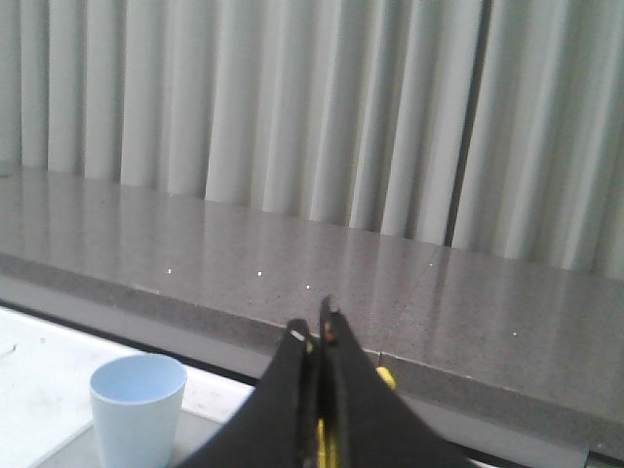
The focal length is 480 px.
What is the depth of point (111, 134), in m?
1.43
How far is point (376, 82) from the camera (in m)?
1.12
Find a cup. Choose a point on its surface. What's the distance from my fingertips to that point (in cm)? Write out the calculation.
Where the fingertips would meet: at (321, 354), depth ≈ 11.7 cm
Cup: at (137, 390), depth ≈ 42.0 cm
Ahead = object depth − fingertip depth = 42.0 − 11.7 = 30.3 cm
Right of the fingertips ≈ -15.2 cm
Down from the fingertips ≈ 11.4 cm
Total distance = √(ahead² + right² + down²) = √(30.3² + (-15.2)² + 11.4²) = 35.8 cm
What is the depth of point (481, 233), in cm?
113.3
